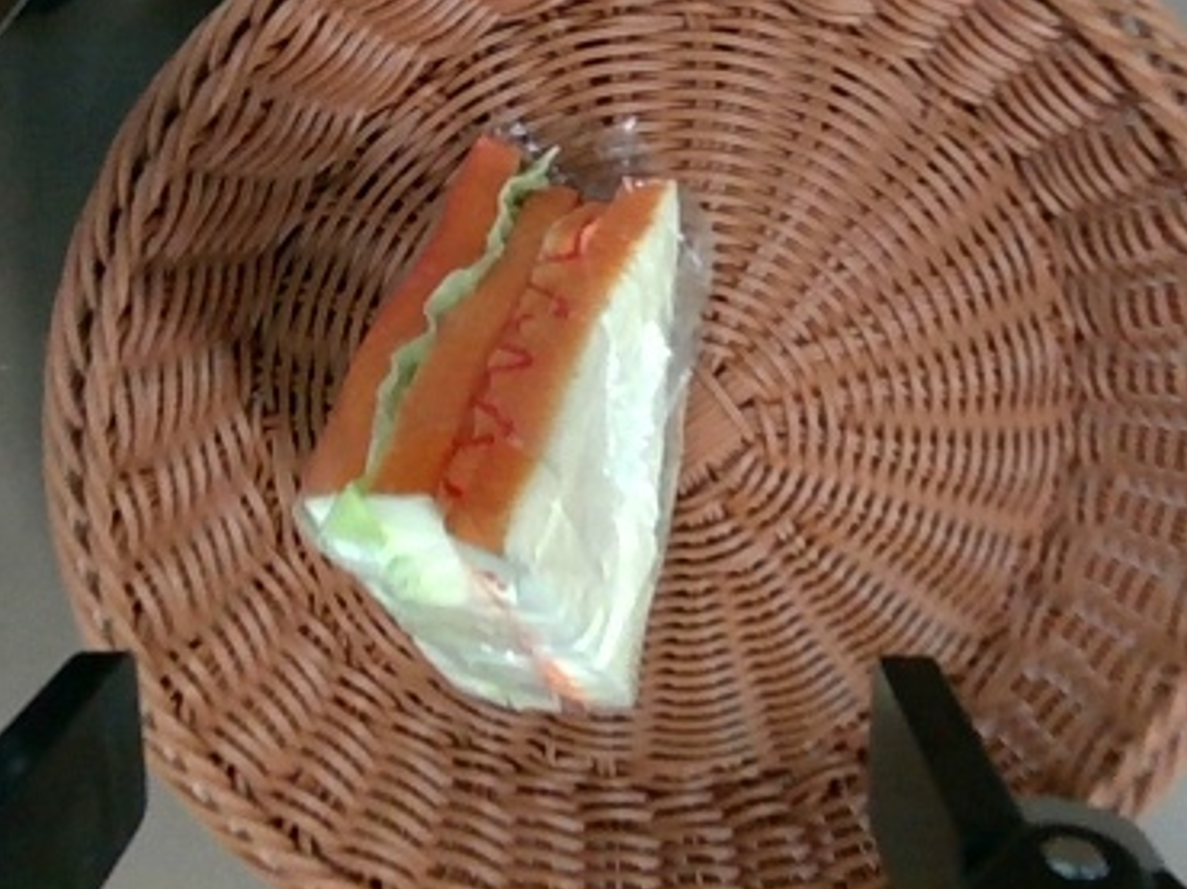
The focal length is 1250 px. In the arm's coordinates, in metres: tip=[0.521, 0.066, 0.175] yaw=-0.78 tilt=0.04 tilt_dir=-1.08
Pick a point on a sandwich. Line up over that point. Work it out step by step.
Sandwich: pixel (489, 473)
Where the gripper would land: (523, 552)
Gap right in the image: about -0.006 m
Gap up in the image: about 0.011 m
Image right, in the arm's axes = (cos(yaw), sin(yaw)) = (cos(-0.78), sin(-0.78)) = (0.711, -0.703)
Image up, in the arm's axes = (-sin(yaw), cos(yaw)) = (0.703, 0.711)
Move = gap right * image right + gap up * image up = -0.006 * (0.711, -0.703) + 0.011 * (0.703, 0.711) = (0.003, 0.012) m
Target = tip + move = (0.521, 0.066) + (0.003, 0.012) = (0.524, 0.078) m
Length of the move = sqrt(0.003^2 + 0.012^2) = 0.012 m
Lined up to begin with (within 0.02 m)? 0.012 < 0.02, so yes
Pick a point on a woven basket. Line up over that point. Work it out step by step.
Woven basket: pixel (1002, 389)
Where the gripper would land: (523, 552)
Gap right in the image: about 0.120 m
Gap up in the image: about -0.005 m (measured in the arm's xy plane; from this camera angle, the point appears above the landing spot)
Image right, in the arm's axes = (cos(yaw), sin(yaw)) = (cos(-0.78), sin(-0.78)) = (0.711, -0.703)
Image up, in the arm's axes = (-sin(yaw), cos(yaw)) = (0.703, 0.711)
Move = gap right * image right + gap up * image up = 0.120 * (0.711, -0.703) + (-0.005) * (0.703, 0.711) = (0.082, -0.088) m
Target = tip + move = (0.521, 0.066) + (0.082, -0.088) = (0.603, -0.022) m
Length of the move = sqrt(0.082^2 + (-0.088)^2) = 0.120 m
Lined up to begin with (within 0.02 m)? 0.120 >= 0.02, so no
